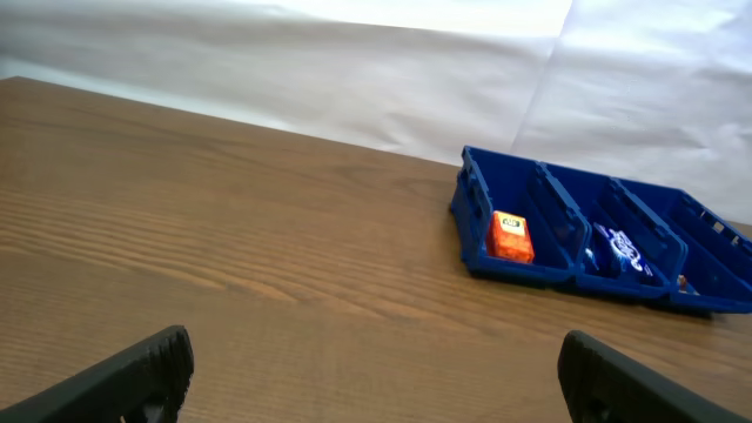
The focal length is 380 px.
Please say if the orange box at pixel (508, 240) is on the left or right of the tool.
right
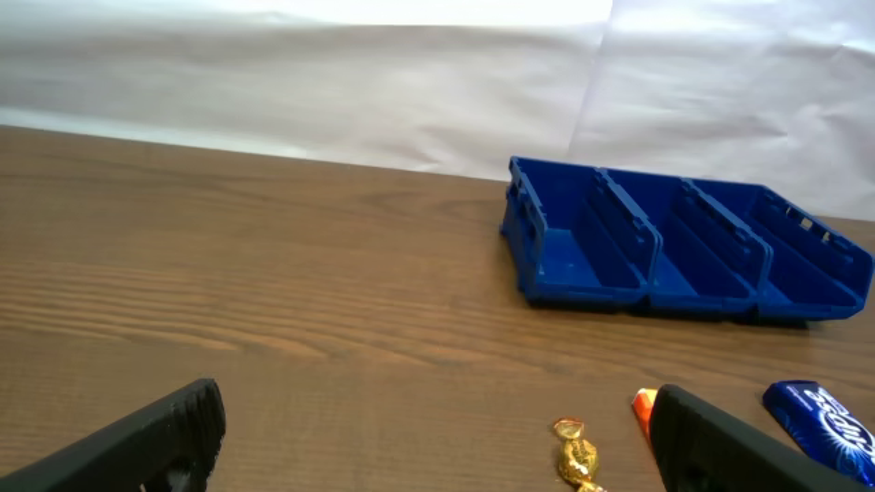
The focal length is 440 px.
Please say if the gold candy at pixel (579, 457) is on the left or right of the tool.
right
